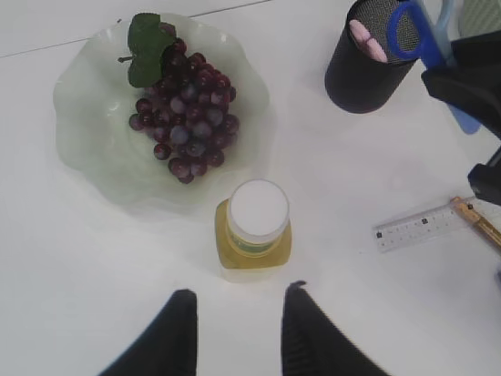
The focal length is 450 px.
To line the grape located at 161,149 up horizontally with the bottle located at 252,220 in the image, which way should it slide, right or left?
right
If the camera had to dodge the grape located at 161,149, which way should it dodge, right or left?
right
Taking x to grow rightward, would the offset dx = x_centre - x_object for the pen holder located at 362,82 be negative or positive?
negative
